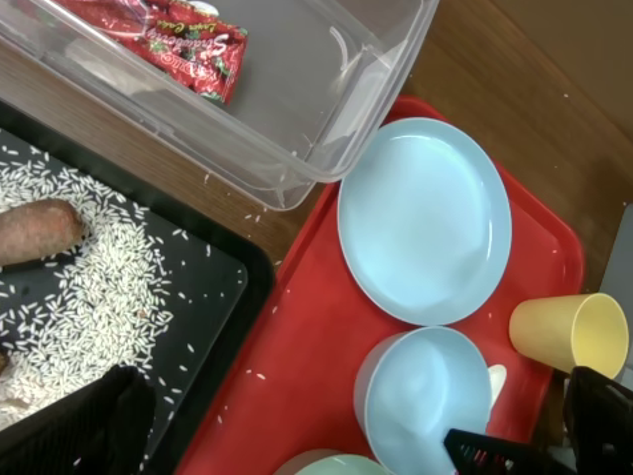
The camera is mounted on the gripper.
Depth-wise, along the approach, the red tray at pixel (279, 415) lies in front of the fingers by 16.5 centimeters.
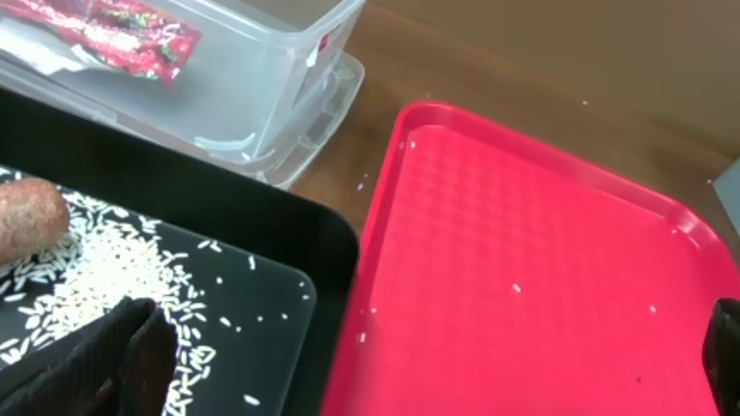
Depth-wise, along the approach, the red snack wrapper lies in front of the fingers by 21.4 centimeters.
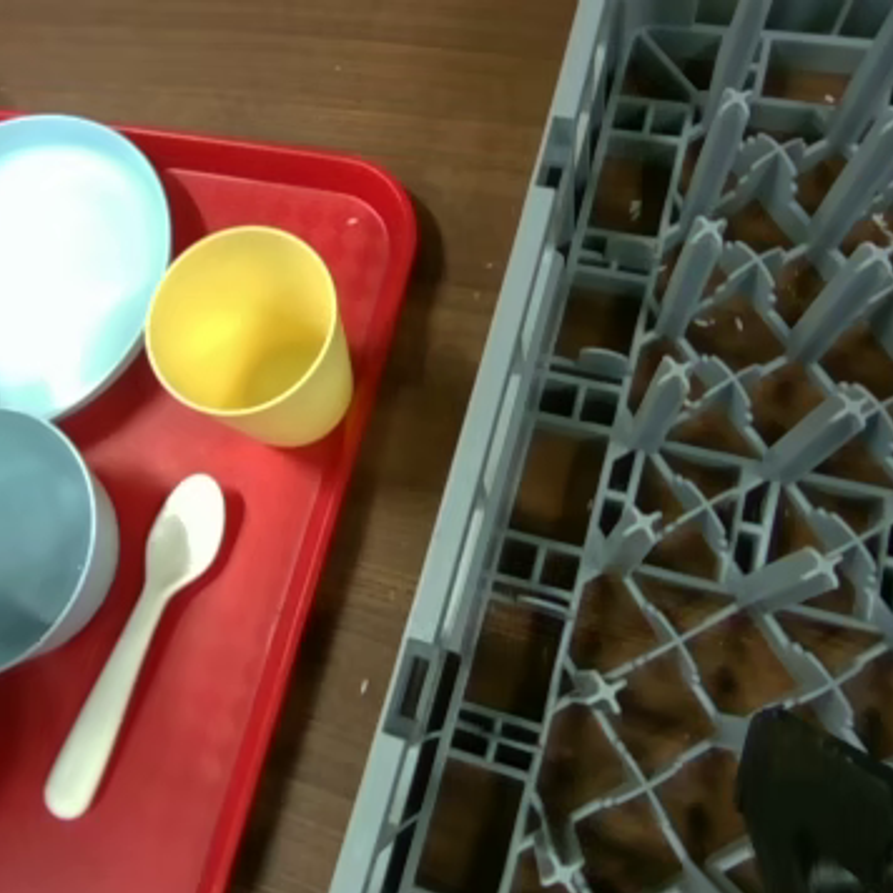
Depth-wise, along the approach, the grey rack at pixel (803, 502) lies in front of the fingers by 20.4 centimeters.
